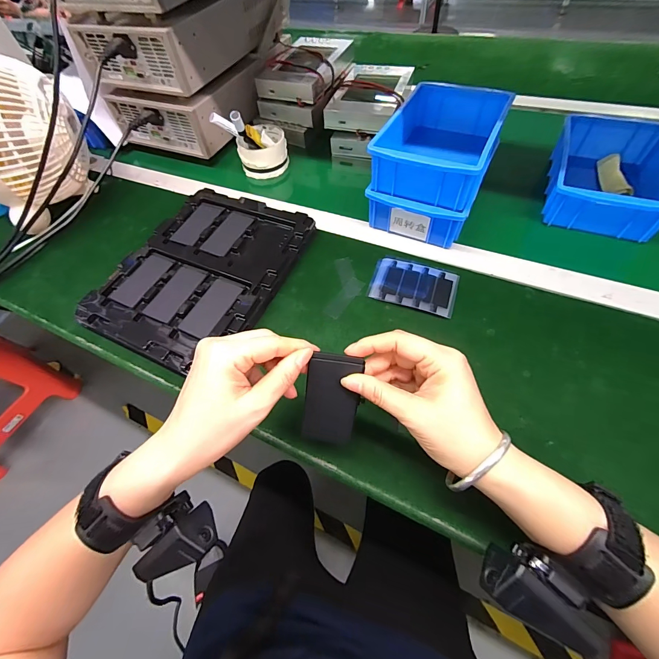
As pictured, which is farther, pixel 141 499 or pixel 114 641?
pixel 114 641

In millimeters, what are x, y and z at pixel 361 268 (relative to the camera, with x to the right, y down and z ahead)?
(41, -86, 467)

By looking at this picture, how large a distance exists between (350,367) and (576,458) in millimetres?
238

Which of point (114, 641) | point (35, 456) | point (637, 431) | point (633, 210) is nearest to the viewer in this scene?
point (637, 431)

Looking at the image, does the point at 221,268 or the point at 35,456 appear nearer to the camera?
the point at 221,268

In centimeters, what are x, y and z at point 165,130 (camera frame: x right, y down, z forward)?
(-31.4, -38.3, 60.5)

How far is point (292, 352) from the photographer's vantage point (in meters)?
0.262

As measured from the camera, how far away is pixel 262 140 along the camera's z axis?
0.535 meters

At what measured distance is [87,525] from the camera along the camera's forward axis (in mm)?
231

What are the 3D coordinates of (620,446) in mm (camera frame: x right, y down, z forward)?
(271, 107, 346)

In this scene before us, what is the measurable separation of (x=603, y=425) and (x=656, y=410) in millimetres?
54

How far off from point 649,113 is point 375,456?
0.740m

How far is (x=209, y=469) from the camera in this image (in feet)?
3.437

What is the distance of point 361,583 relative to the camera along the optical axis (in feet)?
1.779

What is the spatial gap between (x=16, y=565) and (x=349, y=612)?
399mm

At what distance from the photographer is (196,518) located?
258 mm

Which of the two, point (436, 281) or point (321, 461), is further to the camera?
point (436, 281)

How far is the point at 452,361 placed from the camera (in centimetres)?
24.4

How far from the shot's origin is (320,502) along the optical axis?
996 millimetres

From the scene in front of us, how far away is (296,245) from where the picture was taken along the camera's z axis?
1.540 feet

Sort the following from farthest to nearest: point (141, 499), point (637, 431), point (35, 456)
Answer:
point (35, 456) > point (637, 431) > point (141, 499)

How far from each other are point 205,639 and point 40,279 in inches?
21.03

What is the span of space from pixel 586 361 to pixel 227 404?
15.00 inches
